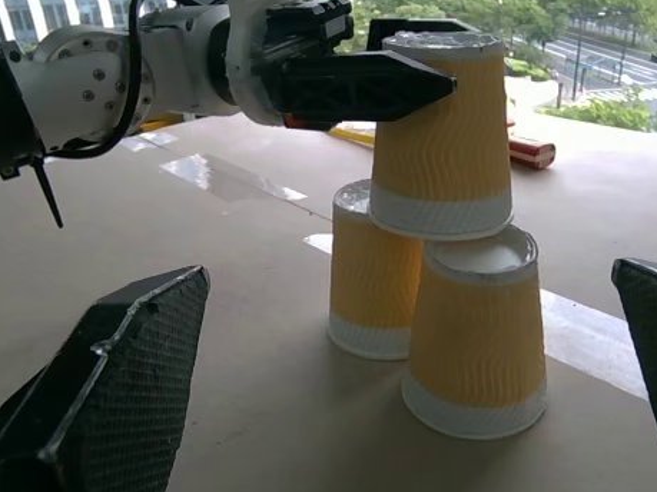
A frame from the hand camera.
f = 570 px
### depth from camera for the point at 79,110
About 30 centimetres.

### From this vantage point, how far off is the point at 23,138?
About 29 centimetres.

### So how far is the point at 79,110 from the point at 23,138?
About 3 centimetres.

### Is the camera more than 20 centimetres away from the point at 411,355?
Yes.

